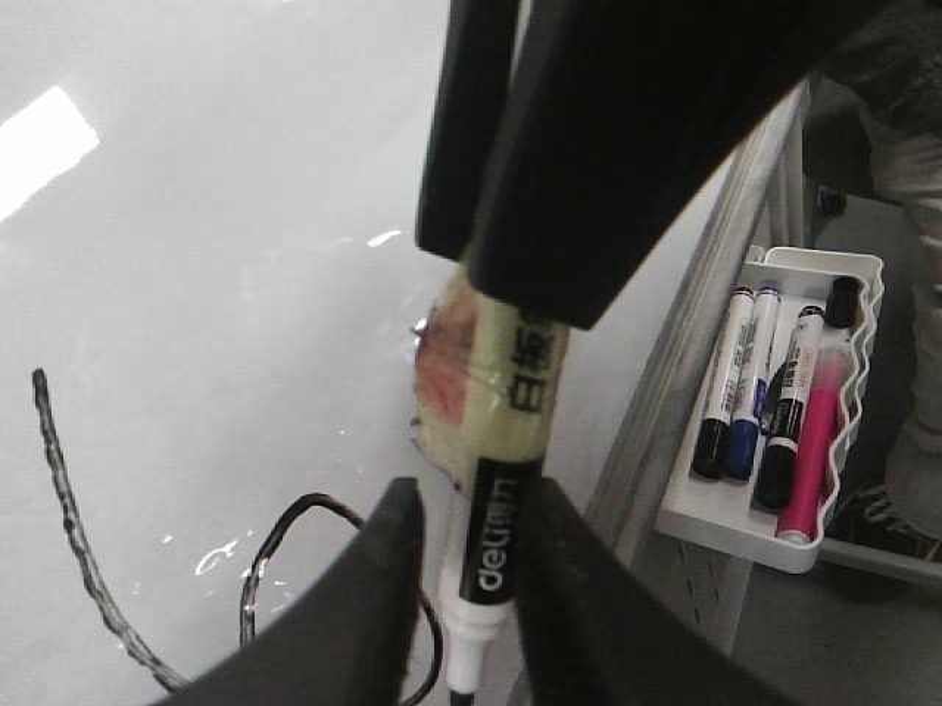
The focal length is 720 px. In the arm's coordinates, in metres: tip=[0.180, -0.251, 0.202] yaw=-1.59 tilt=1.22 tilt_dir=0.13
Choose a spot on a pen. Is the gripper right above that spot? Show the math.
Pen: pixel (711, 447)
Where the gripper would land: (493, 569)
Gap right in the picture ≈ 0.055 m
Gap up in the picture ≈ 0.211 m
Picture right, in the arm's axes = (cos(yaw), sin(yaw)) = (cos(-1.59), sin(-1.59)) = (-0.019, -1.000)
Picture up, in the arm's axes = (-sin(yaw), cos(yaw)) = (1.000, -0.019)
Move = gap right * picture right + gap up * picture up = 0.055 * (-0.019, -1.000) + 0.211 * (1.000, -0.019) = (0.210, -0.059) m
Goal = tip + move = (0.180, -0.251) + (0.210, -0.059) = (0.390, -0.310) m
Distance to move = sqrt(0.210^2 + (-0.059)^2) = 0.218 m
Lined up (within 0.02 m)? 0.218 >= 0.02, so no
